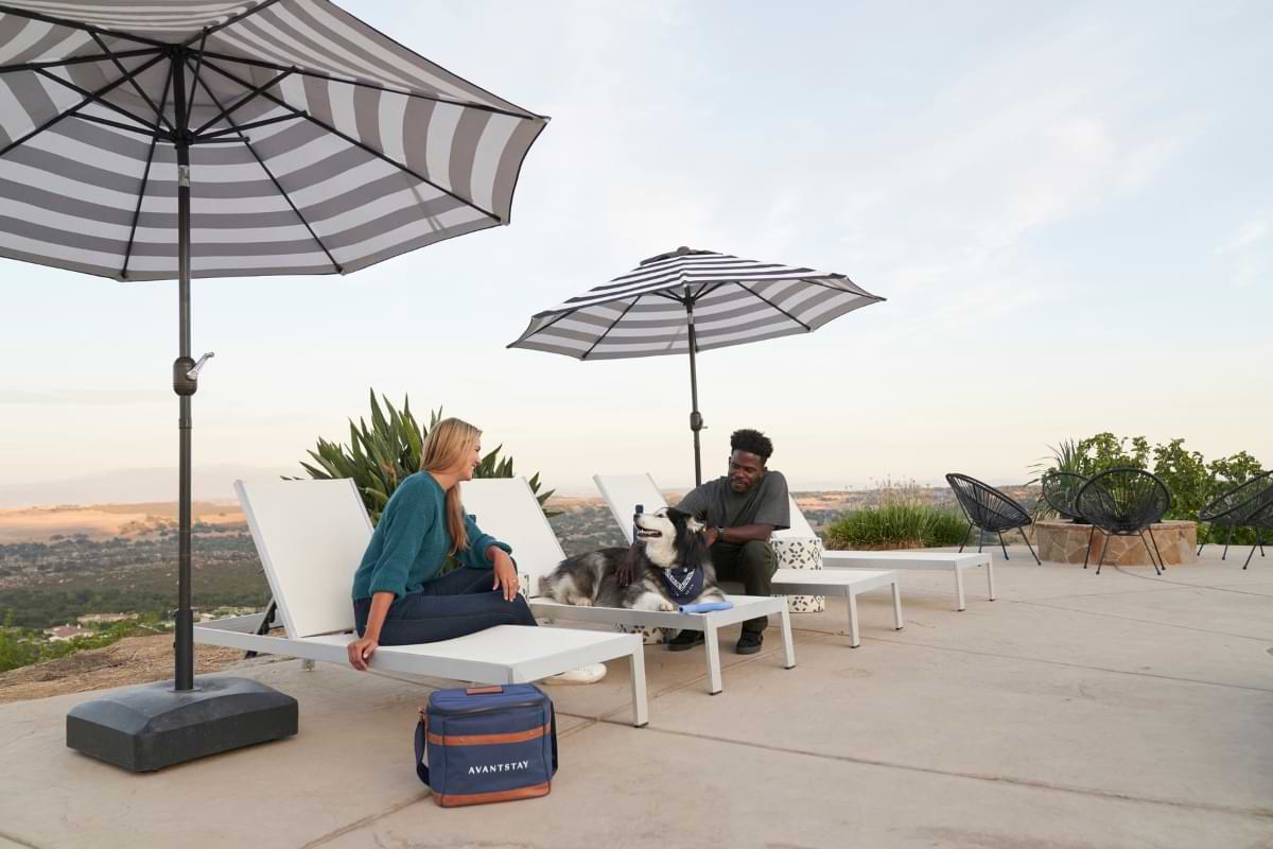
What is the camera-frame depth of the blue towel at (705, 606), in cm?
388.9
